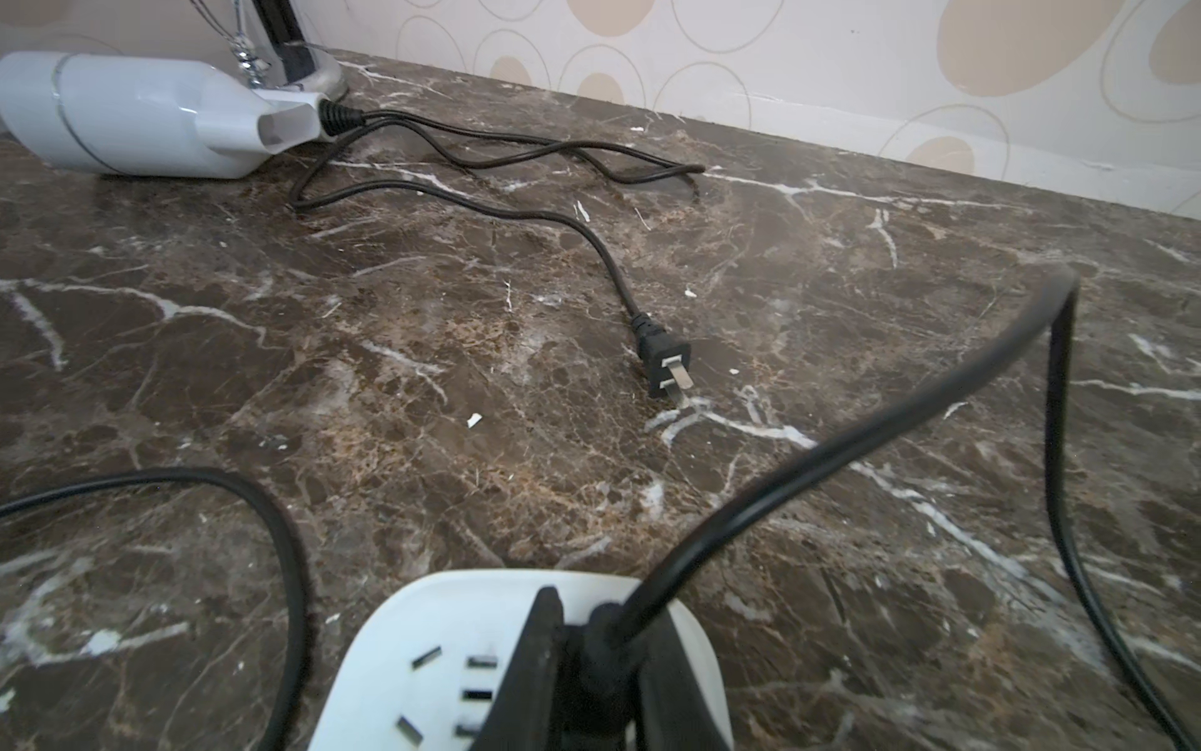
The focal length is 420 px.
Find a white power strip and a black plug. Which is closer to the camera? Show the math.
White power strip: pixel (435, 643), depth ≈ 10.6 cm
Black plug: pixel (665, 353), depth ≈ 18.1 cm
Depths: 10.6 < 18.1
Closer to the camera: white power strip
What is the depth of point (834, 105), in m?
0.391
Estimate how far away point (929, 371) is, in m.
0.212
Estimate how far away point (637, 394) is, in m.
0.197
